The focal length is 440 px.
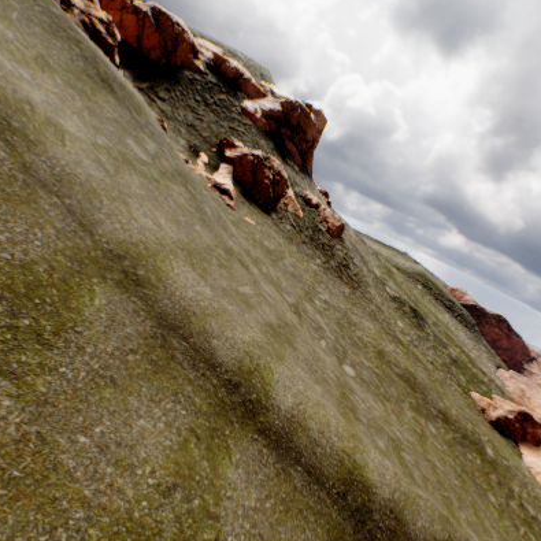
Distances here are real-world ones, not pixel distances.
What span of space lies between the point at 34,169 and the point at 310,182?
38196 mm

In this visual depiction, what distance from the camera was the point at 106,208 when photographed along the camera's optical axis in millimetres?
9448

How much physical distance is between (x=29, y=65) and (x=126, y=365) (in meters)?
9.57

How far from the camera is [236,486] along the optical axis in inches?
263

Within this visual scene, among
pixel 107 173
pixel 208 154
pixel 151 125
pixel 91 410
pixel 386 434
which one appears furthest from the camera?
pixel 208 154

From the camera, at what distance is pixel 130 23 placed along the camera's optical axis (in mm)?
37430

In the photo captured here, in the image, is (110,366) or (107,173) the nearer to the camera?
(110,366)

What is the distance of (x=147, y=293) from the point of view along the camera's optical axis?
8389mm

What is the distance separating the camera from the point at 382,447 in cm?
1385

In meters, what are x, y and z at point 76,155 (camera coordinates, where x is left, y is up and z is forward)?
(4.07, 2.33, 10.11)

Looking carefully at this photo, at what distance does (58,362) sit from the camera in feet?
19.3

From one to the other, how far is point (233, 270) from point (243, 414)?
7.46 metres

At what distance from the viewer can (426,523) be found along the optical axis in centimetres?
965

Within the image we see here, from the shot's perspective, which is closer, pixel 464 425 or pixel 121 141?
pixel 121 141

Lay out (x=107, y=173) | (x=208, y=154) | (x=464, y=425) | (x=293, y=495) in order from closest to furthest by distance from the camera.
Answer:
(x=293, y=495)
(x=107, y=173)
(x=464, y=425)
(x=208, y=154)

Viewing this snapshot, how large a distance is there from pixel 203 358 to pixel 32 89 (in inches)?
292

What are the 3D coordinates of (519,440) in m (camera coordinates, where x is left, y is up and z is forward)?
(-26.48, -18.00, 42.49)

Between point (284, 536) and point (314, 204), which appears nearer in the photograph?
point (284, 536)

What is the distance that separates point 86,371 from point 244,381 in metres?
3.46

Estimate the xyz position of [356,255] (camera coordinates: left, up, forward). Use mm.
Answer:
(-8432, 1212, 42297)

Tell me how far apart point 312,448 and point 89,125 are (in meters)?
10.4

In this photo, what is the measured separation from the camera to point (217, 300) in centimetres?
1047

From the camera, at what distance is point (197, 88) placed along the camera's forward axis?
129 feet
